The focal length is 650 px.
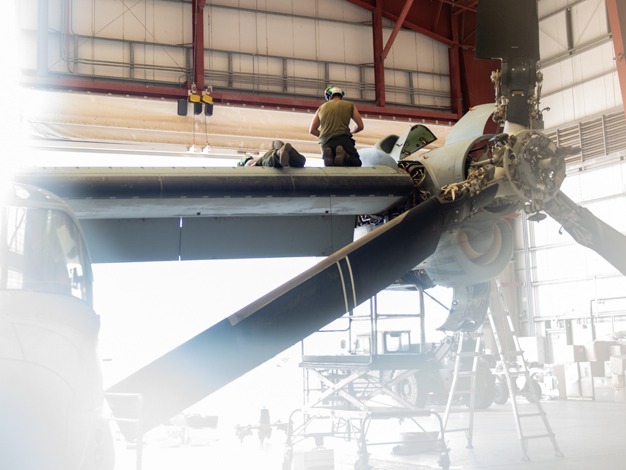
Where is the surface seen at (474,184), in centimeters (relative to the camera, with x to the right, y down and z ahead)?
(155, -48, 620)

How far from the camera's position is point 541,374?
2227 cm

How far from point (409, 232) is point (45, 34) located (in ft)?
58.0

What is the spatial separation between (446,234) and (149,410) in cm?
405

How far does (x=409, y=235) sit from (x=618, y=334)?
19756mm

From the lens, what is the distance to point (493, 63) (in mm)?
27306

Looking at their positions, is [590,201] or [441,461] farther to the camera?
[590,201]

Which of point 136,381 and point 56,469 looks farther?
point 136,381

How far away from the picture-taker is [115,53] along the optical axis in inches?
856

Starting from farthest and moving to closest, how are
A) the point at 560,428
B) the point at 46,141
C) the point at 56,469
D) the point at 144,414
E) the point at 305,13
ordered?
the point at 305,13 → the point at 46,141 → the point at 560,428 → the point at 144,414 → the point at 56,469

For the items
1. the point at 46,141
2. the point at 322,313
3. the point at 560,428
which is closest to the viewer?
the point at 322,313

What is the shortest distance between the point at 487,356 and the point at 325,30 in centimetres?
1381

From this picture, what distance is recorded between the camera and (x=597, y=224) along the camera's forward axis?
22.9ft

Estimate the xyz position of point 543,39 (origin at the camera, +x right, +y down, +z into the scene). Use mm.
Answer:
(10048, -8485, 28101)

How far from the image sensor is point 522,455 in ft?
29.7

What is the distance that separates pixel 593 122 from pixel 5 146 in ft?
71.0

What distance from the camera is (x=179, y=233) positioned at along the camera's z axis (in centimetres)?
669

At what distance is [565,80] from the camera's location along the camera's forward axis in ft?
89.4

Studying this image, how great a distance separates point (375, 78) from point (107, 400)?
2237 centimetres

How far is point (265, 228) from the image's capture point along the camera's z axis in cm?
699

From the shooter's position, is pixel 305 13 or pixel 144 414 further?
pixel 305 13

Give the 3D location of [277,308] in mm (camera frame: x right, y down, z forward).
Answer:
(-256, 528, 4623)

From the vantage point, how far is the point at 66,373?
3365 millimetres
